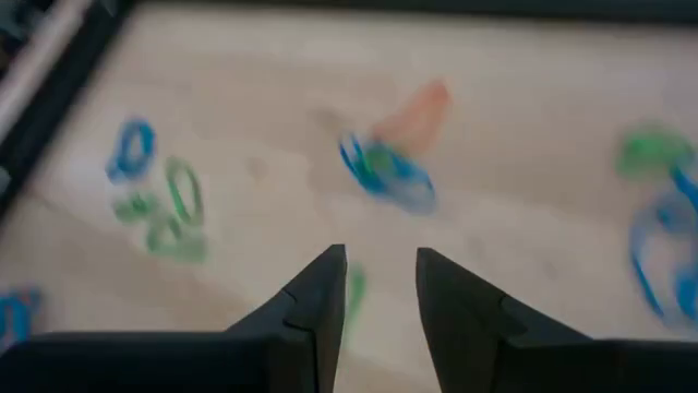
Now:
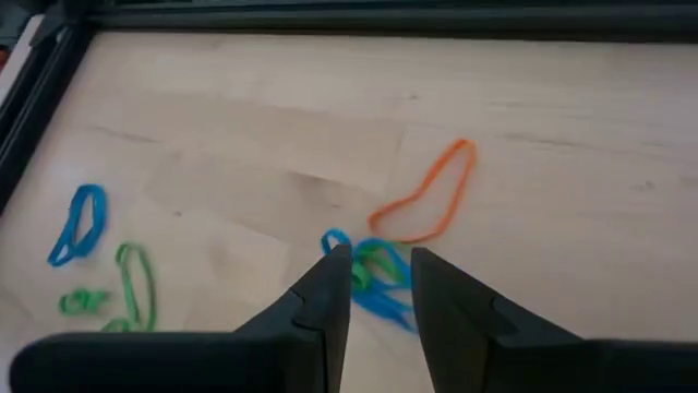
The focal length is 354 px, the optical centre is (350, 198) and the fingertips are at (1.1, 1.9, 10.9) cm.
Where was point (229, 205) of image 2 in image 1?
[261, 130]
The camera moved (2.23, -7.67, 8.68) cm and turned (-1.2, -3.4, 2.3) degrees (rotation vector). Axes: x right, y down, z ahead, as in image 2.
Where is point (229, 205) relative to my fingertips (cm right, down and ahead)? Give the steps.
In image 1: (261, 130)
Lens distortion: small
With the camera's turn undone = (261, 130) rotated by (1.2, 3.4, -2.3) degrees = (280, 126)
Disparity in y = 126 − 205 = -79 px
Pixels from centre = 126 − 198 = -72 px
Depth = (focal length × move down − pixels from centre × move ahead) / disparity = (354 × (-7.67) − (-72) × 8.68) / (-79) = (-2715.18 − (-624.96)) / (-79) = -2090.22 / (-79) = 26.5 cm
Right of the camera = (x − centre x) × depth / focal length = (229 − 350) × 26.5 / 354 = -9.1 cm
Down from the camera = (y − centre y) × depth / focal length = (205 − 198) × 26.5 / 354 = 0.5 cm
From the fingertips = (right, down, depth) − fingertips = (-9.1, 0.5, 26.5) − (1.1, 1.9, 10.9) = (-10.2, -1.4, 15.6) cm
Between the fingers? no
